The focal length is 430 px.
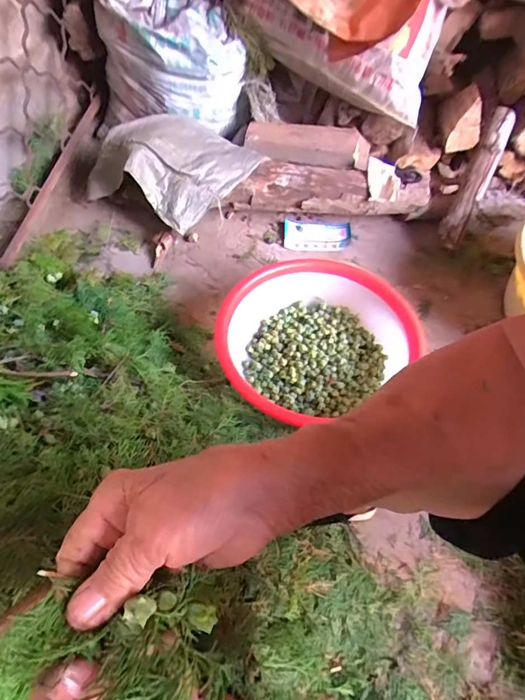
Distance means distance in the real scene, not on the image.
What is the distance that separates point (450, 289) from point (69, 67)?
107.8cm

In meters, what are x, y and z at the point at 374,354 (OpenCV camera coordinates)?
(0.219, 0.008, 0.846)

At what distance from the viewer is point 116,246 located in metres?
1.018

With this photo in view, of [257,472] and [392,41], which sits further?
[392,41]

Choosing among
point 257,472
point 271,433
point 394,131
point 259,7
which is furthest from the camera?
point 394,131

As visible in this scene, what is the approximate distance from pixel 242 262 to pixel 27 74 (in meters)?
0.628

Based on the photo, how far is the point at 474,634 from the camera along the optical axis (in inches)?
24.75

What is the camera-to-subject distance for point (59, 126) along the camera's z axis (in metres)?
1.029

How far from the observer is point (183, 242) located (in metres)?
1.030

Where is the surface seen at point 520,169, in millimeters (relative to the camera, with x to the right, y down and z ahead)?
(623, -435, 1044)

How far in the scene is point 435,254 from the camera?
1.031m

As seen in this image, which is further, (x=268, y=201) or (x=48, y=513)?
(x=268, y=201)

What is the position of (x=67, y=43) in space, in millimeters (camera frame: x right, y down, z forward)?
(-468, -733, 1037)

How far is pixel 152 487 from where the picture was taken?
0.204 meters

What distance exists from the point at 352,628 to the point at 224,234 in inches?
32.89

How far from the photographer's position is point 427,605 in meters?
0.646

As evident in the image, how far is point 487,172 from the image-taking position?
1031 millimetres

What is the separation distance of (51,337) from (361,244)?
0.733 m

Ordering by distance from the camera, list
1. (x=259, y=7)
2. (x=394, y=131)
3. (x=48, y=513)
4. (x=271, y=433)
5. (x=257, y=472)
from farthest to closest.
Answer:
(x=394, y=131)
(x=259, y=7)
(x=271, y=433)
(x=48, y=513)
(x=257, y=472)

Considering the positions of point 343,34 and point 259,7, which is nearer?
point 343,34

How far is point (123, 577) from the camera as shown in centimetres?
20.0

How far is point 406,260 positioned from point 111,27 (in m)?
0.835

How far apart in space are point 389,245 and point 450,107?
0.367 meters
